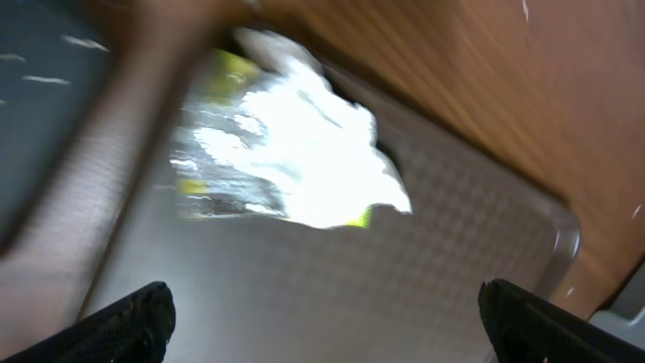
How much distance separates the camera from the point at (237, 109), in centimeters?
Approx. 18.3 centimeters.

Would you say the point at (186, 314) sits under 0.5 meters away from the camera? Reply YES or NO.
YES.

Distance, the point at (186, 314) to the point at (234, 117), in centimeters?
Approx. 14.6 centimeters.

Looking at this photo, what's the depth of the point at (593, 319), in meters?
Approx. 0.398 meters.

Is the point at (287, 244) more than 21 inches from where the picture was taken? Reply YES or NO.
NO.

